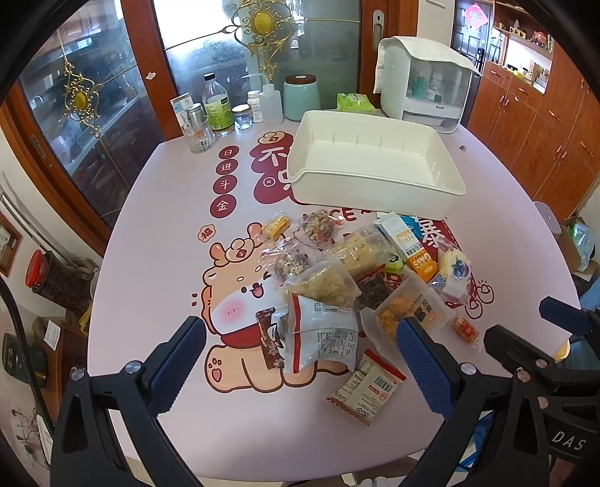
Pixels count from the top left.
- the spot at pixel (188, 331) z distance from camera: 0.091m
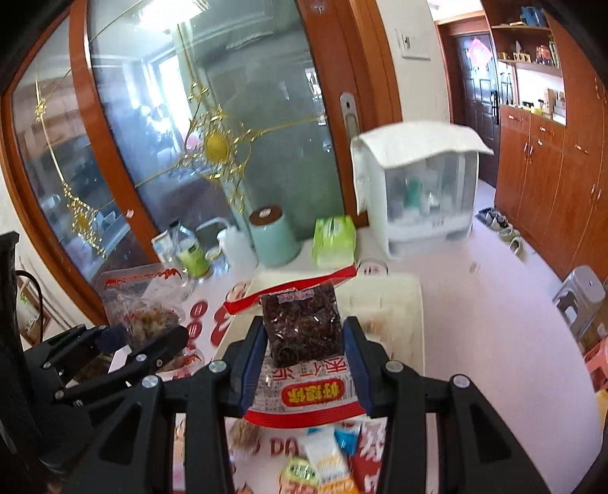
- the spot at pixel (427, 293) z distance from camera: 0.441m
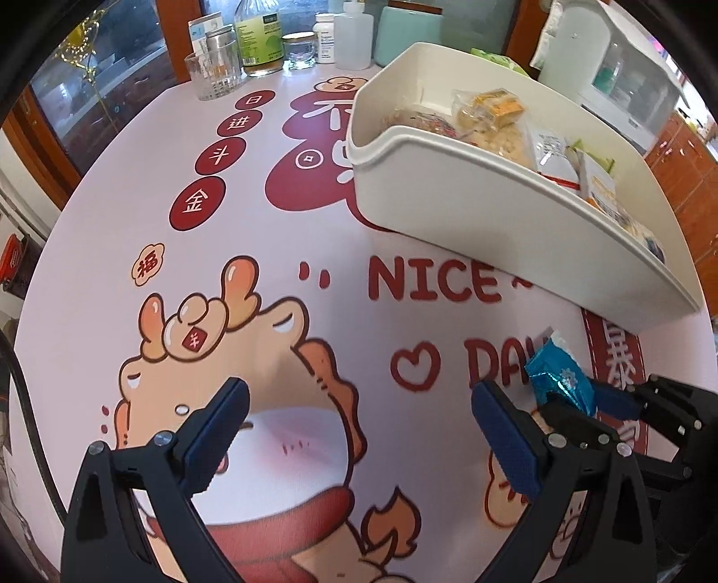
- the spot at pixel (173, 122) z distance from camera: 0.270m
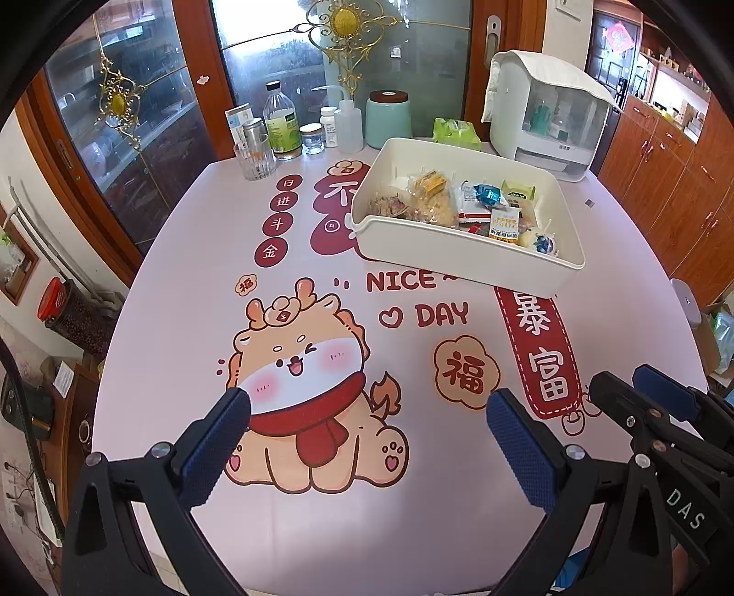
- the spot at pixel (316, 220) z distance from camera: 0.458m
